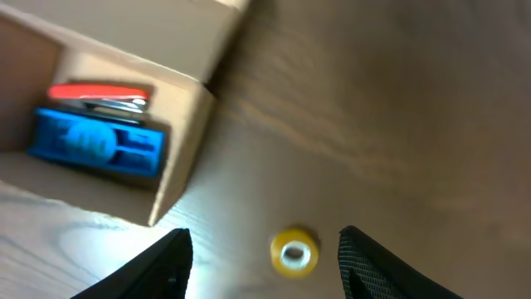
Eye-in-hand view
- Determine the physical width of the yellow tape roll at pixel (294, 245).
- The yellow tape roll at pixel (294, 245) is approximately 59mm in width.
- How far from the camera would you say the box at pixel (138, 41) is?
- Seen from the camera, the box at pixel (138, 41) lies at a depth of 236mm.
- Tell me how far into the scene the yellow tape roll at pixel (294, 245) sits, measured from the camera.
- The distance between the lens and the yellow tape roll at pixel (294, 245) is 334mm.
